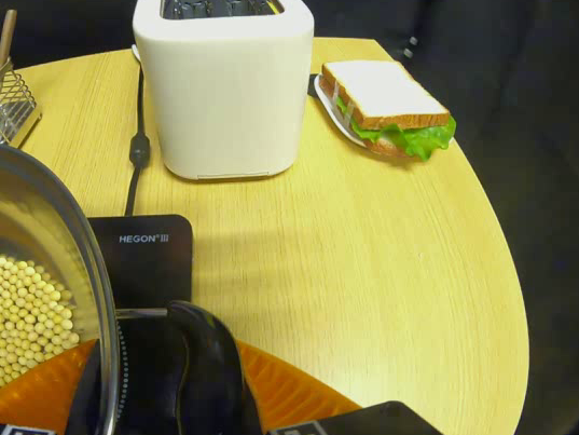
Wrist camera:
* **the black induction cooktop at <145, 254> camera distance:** 207mm
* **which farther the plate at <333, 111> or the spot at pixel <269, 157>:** the plate at <333, 111>
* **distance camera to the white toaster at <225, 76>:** 202mm
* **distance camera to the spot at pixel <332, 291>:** 259mm
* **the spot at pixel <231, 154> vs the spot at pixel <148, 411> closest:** the spot at pixel <148, 411>
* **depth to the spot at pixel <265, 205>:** 296mm
